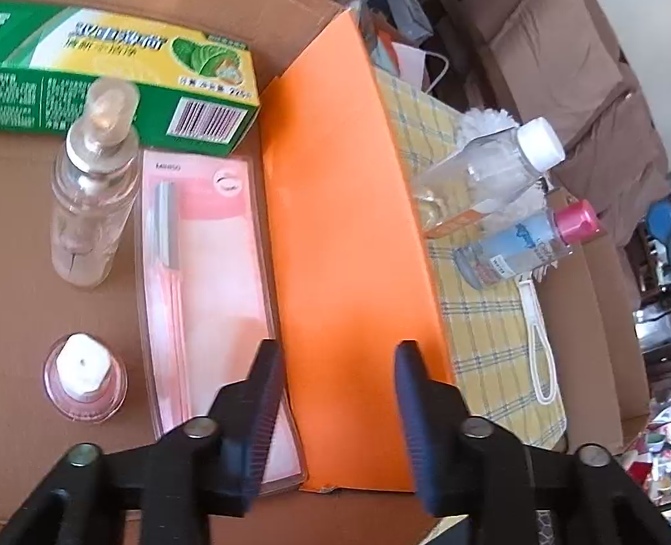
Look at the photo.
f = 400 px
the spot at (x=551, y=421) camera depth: 14.0 inches
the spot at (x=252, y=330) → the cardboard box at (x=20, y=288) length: 4.4 inches
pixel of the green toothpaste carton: (x=20, y=81)
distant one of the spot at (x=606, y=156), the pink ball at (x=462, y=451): Not visible
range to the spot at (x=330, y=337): 7.0 inches
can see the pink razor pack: True
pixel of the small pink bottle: (x=85, y=379)
